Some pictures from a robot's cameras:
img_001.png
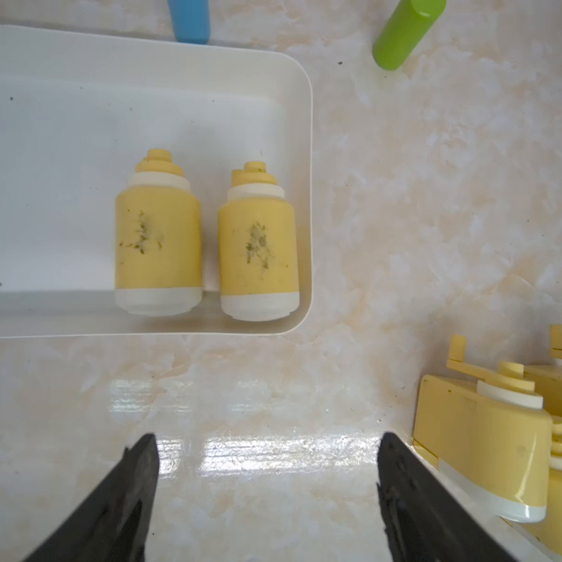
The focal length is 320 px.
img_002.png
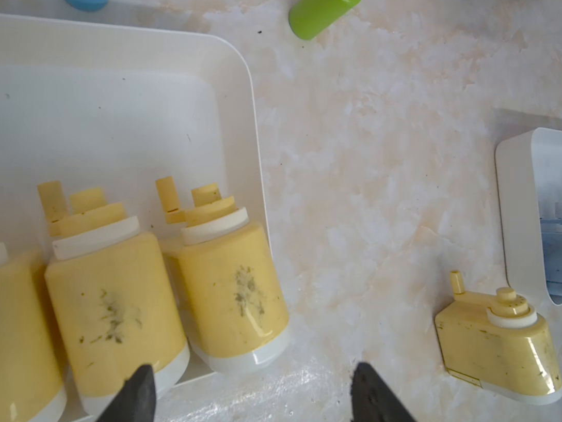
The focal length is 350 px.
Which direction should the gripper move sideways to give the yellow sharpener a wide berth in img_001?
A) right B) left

B) left

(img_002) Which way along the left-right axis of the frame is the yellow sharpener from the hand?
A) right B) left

A) right

